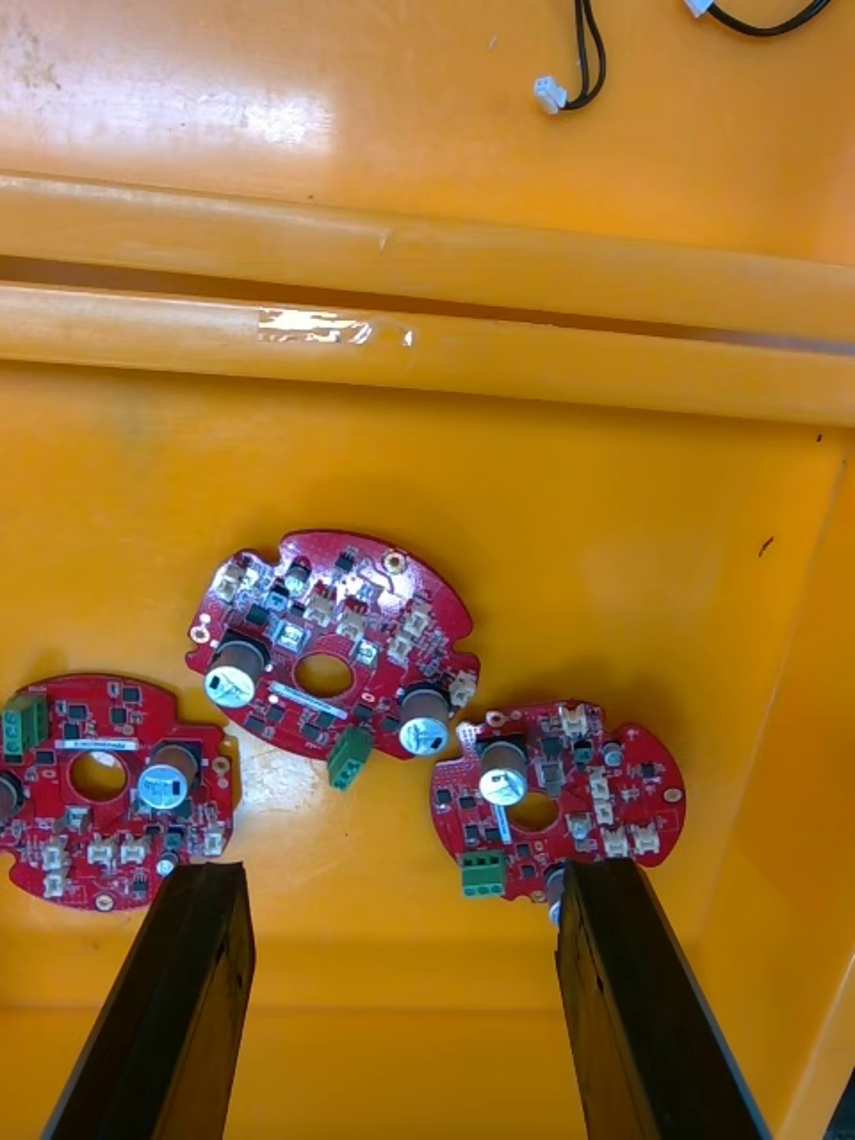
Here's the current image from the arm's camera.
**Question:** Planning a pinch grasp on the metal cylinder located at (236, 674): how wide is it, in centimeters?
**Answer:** 1.5 cm

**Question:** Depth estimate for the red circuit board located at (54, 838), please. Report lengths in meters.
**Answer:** 0.246 m

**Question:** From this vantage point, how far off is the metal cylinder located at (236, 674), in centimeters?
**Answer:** 21.4 cm

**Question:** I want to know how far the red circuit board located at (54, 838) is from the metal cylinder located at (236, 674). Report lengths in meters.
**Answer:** 0.102 m

